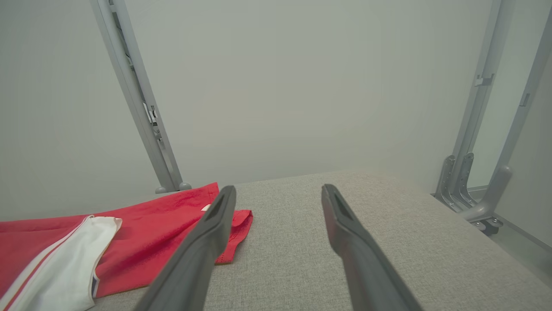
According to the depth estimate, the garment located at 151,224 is 28 cm from the camera.
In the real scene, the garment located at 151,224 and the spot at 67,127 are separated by 55 cm, point to point.
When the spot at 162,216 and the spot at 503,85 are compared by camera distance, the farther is the spot at 503,85.
